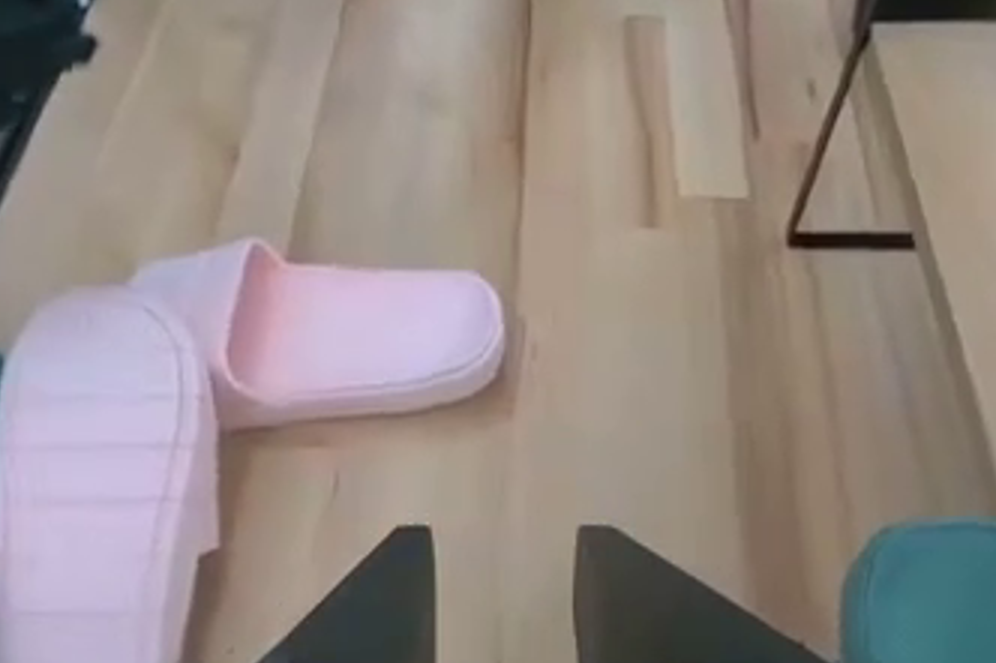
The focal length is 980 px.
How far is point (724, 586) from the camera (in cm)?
44.2
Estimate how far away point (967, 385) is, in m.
0.33
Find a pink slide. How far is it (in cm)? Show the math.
Position in the image: (328, 340)
Opposite edges: (198, 338), (503, 309)
Span in the image = sqrt((503 - 198)^2 + (338 - 309)^2) = 306 px
Actual span: about 15.5 cm
Depth = focal length * actual span / span in the image = 980 * 15.5 / 306 = 49.6 cm
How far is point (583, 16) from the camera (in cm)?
68.5
